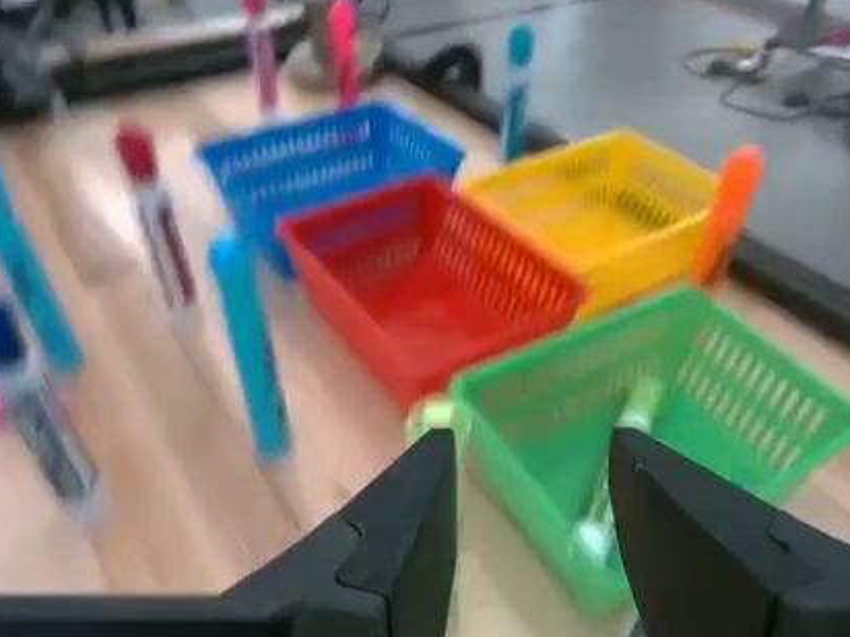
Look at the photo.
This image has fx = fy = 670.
gap fingertips the green bin near <737, 407>:
262mm.
